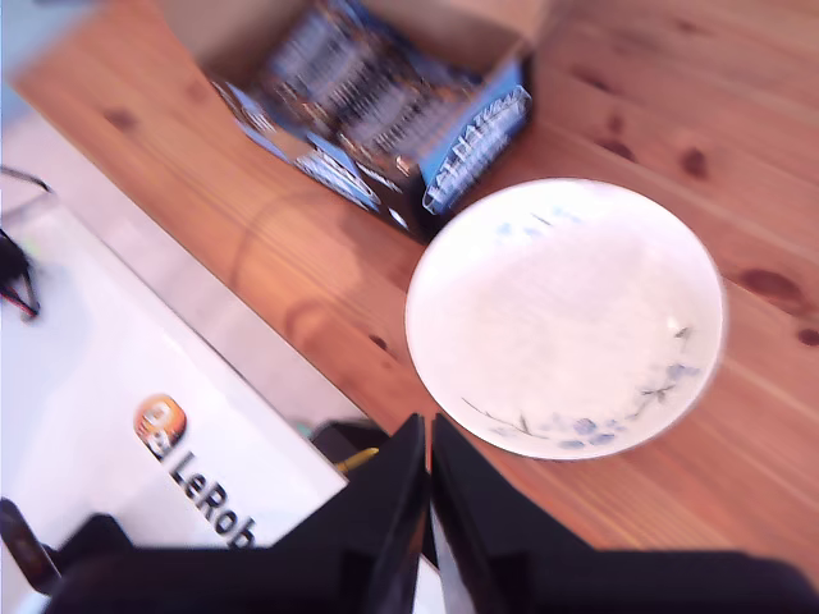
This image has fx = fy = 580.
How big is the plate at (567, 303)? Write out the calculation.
Actual size ~ 19.3 cm
Opposite edges: (406, 319), (724, 319)
Size in the image = 724 - 406 = 318 px
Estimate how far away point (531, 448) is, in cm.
34.5
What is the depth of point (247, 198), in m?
0.512
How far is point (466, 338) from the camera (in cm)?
40.0
